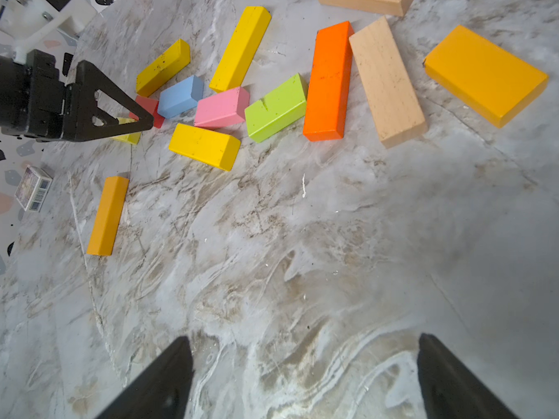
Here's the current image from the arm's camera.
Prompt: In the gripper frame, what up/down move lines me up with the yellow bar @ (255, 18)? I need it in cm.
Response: The up/down offset of the yellow bar @ (255, 18) from the tool axis, in the tool frame, is 11.0 cm up.

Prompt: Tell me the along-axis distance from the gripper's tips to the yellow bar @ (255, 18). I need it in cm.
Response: 26.1 cm in the pointing direction.

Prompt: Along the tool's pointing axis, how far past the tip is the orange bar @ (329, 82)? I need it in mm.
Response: Estimated 162 mm.

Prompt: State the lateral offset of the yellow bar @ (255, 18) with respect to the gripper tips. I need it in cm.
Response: It comes to 5.4 cm to the left.

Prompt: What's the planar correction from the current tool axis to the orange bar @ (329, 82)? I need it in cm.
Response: Move 1.6 cm to the right and 6.4 cm up.

